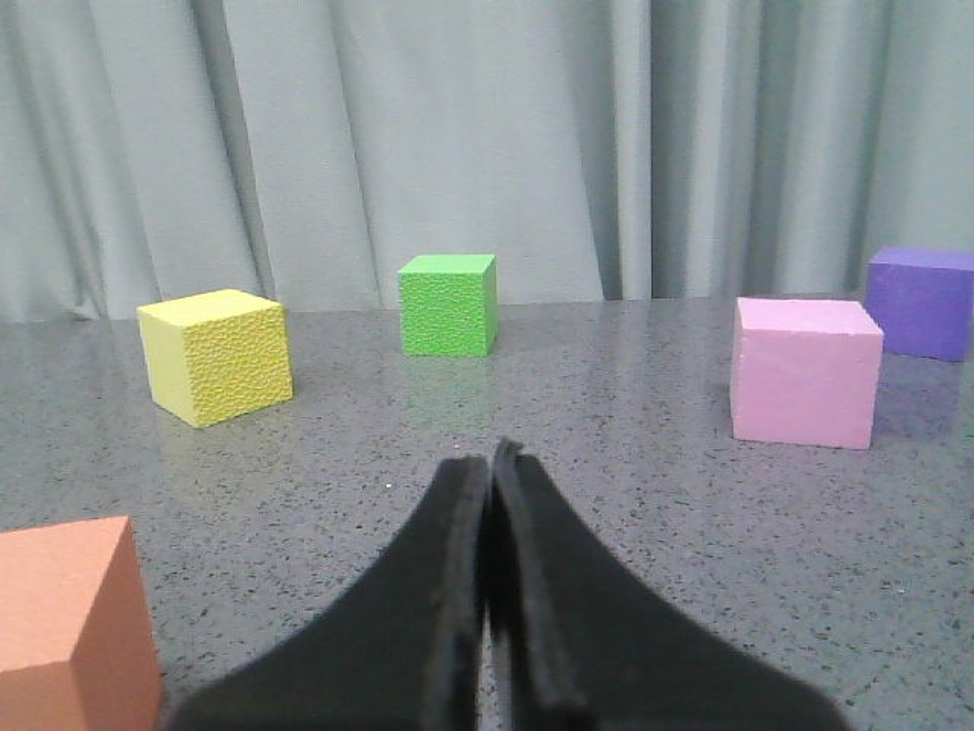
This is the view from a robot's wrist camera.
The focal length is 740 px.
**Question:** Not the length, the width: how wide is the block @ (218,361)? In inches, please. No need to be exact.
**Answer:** 3 in

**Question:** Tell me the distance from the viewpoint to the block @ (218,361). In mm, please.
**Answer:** 420 mm

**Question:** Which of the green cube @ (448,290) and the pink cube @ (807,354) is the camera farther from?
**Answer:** The green cube

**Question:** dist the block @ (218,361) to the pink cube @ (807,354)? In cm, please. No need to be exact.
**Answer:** 31 cm

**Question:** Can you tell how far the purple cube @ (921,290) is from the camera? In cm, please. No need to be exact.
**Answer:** 48 cm

